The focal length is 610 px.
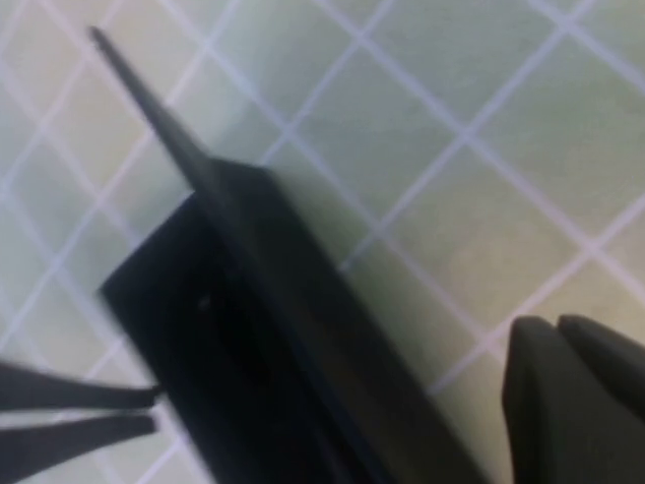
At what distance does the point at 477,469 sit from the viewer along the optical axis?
19.6 cm

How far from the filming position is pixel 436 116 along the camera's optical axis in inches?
8.32

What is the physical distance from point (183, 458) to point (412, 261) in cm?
12.6

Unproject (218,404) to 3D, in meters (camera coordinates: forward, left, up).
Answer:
(0.204, 0.034, -0.054)

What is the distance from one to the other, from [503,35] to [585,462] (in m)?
0.163

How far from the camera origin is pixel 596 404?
3.20 inches

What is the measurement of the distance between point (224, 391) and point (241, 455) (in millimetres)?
22

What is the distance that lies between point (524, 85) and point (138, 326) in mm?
149

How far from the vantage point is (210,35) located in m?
0.259

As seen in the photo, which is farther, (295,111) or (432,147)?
(295,111)

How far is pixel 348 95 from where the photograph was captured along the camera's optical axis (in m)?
0.227

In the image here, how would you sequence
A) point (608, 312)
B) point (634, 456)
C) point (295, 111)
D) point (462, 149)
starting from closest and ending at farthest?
point (634, 456)
point (608, 312)
point (462, 149)
point (295, 111)

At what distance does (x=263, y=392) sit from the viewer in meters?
0.211

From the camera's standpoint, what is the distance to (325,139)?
0.231m

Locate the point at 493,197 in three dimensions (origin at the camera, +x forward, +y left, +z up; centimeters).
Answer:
(20.1, -5.5, 1.4)

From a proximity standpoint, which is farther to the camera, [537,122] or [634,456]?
[537,122]

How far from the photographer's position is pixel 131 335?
0.206m

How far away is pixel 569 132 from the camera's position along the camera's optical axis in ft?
0.627

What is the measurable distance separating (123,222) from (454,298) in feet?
0.505

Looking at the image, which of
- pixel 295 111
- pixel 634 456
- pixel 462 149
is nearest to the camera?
pixel 634 456

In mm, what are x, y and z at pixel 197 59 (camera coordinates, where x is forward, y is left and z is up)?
(262, 52, 77)

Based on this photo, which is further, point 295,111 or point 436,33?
point 295,111

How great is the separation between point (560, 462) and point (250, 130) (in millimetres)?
198
